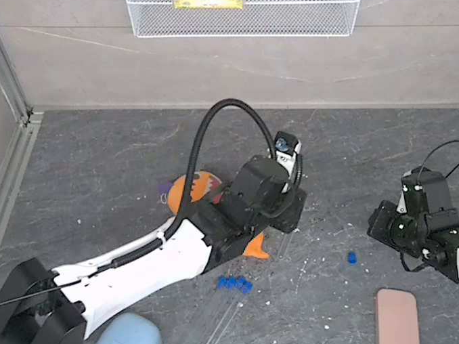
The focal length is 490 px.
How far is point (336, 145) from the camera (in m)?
1.164
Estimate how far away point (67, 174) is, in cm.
111.6
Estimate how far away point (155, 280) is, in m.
0.534
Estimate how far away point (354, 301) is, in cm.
92.2
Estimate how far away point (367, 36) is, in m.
1.109
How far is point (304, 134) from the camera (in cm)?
118.9
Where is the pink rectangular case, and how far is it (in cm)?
(397, 318), 87.1 cm
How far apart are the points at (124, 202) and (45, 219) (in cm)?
16.7
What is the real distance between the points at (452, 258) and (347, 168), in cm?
49.1
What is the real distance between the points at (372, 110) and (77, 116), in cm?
73.3
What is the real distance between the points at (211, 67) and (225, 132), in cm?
15.8
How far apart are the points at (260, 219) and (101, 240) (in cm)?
45.3
